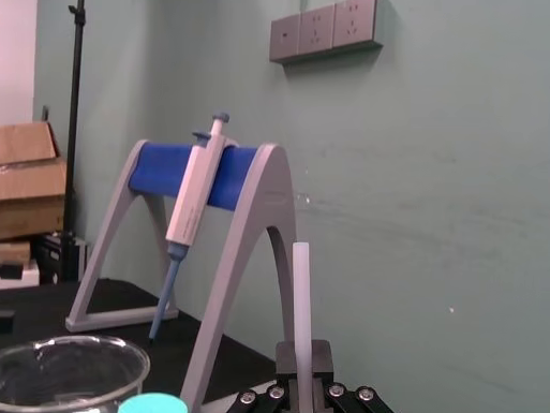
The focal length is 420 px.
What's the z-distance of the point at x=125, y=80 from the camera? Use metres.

1.51 metres

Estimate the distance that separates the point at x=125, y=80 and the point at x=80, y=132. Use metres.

0.48 metres

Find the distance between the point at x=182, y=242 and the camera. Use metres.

0.43 metres

